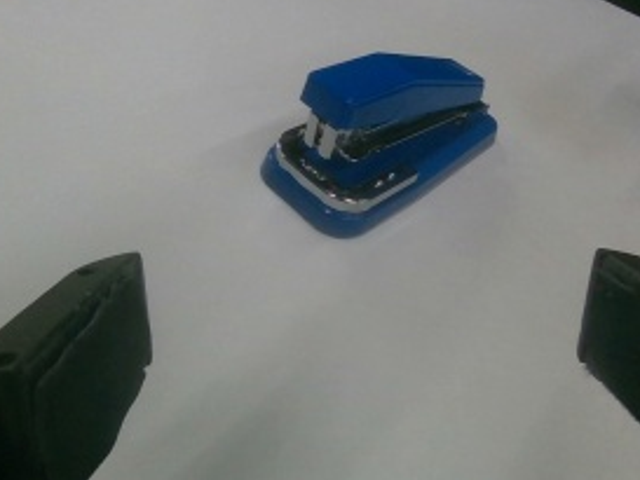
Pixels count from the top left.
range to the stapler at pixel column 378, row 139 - 220 mm
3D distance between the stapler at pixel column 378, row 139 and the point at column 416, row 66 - 35 mm
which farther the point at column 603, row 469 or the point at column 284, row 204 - the point at column 284, row 204
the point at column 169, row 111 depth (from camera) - 250 mm
